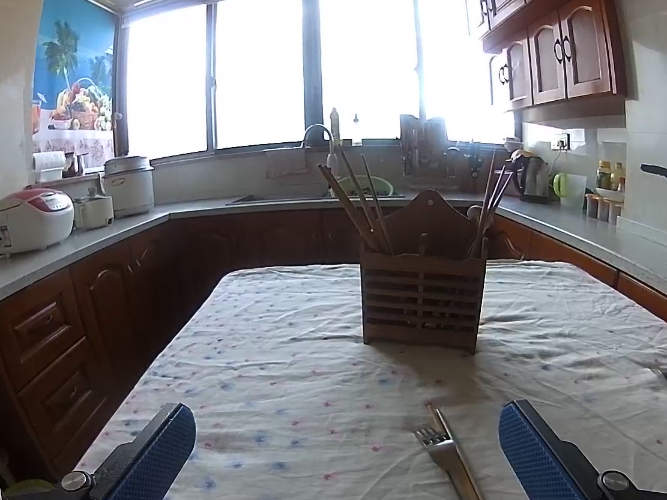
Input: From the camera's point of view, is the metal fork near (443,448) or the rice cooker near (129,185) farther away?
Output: The rice cooker is the farther one.
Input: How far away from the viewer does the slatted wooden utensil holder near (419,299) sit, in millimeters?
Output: Somewhere near 425 millimeters.
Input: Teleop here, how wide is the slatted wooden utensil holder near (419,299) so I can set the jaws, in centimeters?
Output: 14.4 centimeters
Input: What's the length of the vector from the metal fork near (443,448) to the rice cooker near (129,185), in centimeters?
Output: My estimate is 180.2 centimeters.
